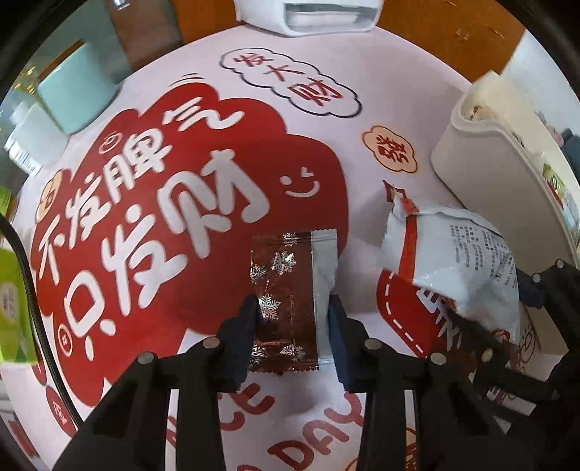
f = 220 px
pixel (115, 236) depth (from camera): 5 inches
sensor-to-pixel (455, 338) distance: 5 inches
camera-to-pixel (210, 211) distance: 6 inches
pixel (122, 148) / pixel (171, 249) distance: 6 inches
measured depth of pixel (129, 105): 8 inches
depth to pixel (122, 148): 7 inches
